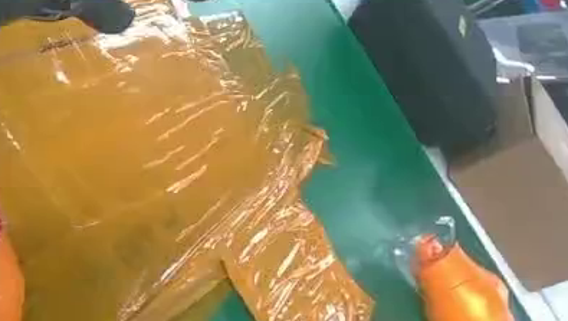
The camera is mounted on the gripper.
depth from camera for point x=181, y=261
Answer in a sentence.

Measured from the camera, point x=181, y=261 is 36.0 cm away.

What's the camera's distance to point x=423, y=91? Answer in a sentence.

By my estimate, point x=423, y=91 is 80.1 cm from the camera.

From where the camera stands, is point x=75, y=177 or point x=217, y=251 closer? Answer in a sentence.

Of the two, point x=75, y=177 and point x=217, y=251, the one nearest the camera is point x=75, y=177.

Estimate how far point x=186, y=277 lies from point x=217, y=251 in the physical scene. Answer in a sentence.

A string stretched from point x=217, y=251 to point x=186, y=277 would measure 3.7 cm.

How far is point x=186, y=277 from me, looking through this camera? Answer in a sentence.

The camera depth at point x=186, y=277 is 35.8 cm.

